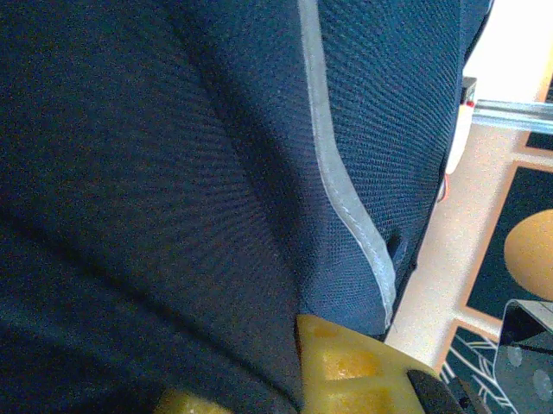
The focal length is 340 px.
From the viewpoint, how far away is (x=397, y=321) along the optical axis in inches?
28.92

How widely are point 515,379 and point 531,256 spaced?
2.137ft

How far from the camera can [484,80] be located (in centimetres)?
67.1

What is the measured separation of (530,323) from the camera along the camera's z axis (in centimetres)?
13.0

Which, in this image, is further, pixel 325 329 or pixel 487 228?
pixel 487 228

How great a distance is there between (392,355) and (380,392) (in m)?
0.011

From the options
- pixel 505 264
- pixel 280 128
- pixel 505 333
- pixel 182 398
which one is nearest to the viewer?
pixel 182 398

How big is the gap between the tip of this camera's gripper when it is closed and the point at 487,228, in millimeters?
745

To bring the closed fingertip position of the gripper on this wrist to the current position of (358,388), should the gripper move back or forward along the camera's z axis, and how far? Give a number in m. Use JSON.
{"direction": "back", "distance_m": 0.034}

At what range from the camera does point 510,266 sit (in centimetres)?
66.6

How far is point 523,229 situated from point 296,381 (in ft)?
2.561

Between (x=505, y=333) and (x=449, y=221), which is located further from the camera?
(x=449, y=221)

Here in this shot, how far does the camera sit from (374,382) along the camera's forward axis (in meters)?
0.061

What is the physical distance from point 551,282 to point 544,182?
0.195 meters

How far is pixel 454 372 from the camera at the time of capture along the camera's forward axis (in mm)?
670

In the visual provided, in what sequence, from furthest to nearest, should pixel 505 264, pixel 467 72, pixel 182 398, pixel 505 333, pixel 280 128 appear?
pixel 505 264, pixel 467 72, pixel 505 333, pixel 280 128, pixel 182 398

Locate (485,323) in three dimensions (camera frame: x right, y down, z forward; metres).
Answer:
(0.413, 0.226, 0.665)

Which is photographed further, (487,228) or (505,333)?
(487,228)

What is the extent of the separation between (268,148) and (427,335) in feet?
2.477

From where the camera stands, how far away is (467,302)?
0.685m

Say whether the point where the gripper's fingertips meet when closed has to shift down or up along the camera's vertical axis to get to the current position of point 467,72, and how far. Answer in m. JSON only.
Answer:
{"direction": "up", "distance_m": 0.267}

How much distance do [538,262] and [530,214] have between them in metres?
0.095

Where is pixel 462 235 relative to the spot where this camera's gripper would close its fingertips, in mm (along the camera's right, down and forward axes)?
(394, 23, 622)

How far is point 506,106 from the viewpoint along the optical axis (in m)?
0.708

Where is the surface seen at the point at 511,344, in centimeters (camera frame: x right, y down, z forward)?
(9.9, 5.7, 14.1)

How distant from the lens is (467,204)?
0.724m

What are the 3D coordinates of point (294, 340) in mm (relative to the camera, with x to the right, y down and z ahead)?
(4, 29, 75)
